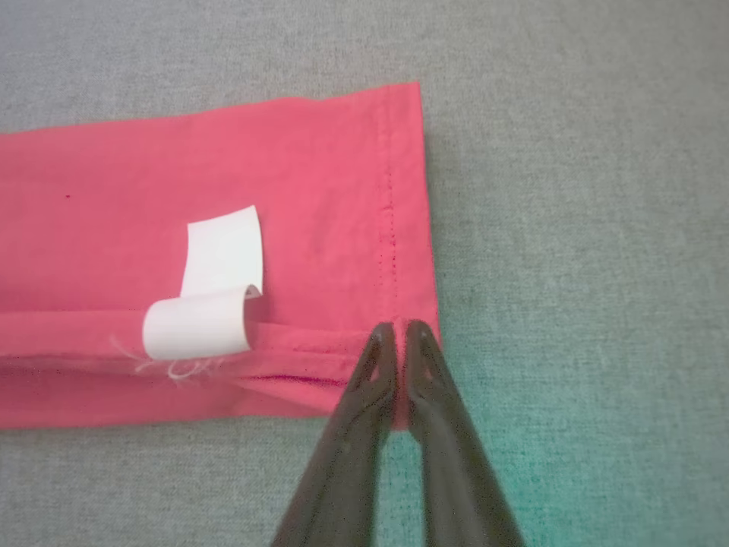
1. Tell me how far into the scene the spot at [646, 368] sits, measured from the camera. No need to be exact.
about 12 cm
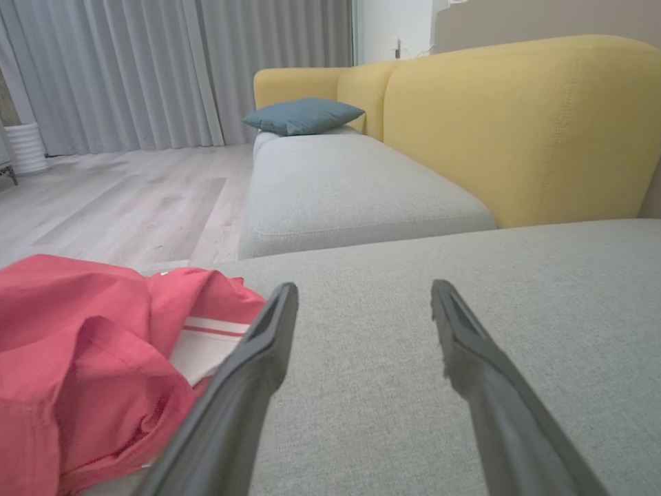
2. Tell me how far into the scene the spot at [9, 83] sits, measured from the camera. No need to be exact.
about 296 cm
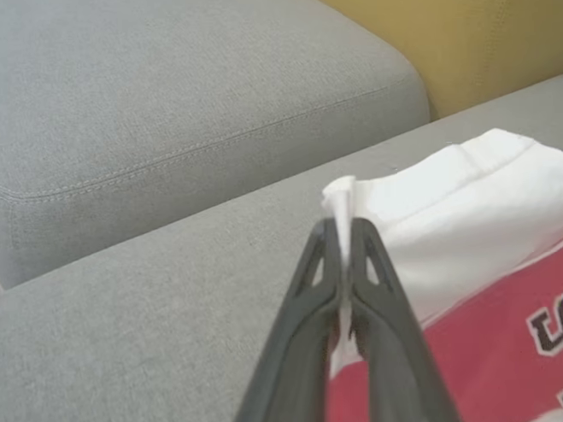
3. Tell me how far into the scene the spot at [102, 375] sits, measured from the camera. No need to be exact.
about 23 cm
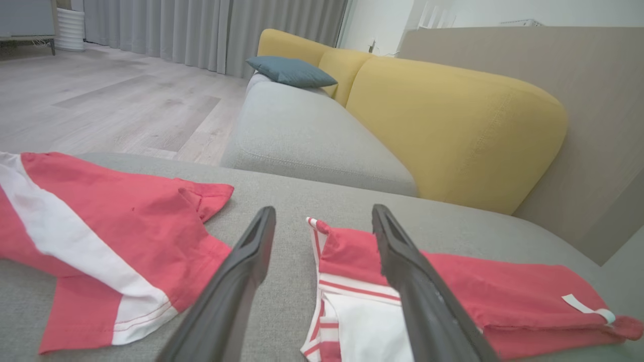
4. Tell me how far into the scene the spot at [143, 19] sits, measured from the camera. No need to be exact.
about 285 cm
